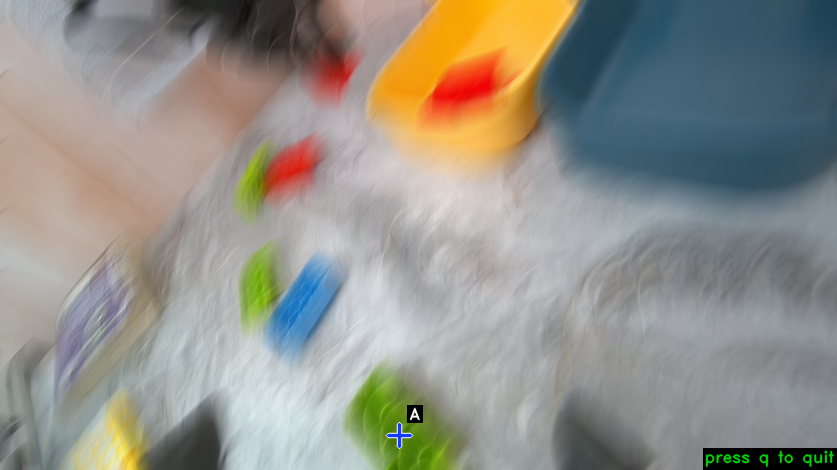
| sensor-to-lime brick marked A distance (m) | 0.215 |
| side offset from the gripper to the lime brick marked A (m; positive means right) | 0.003 |
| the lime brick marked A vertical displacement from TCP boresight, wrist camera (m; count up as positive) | -0.117 |
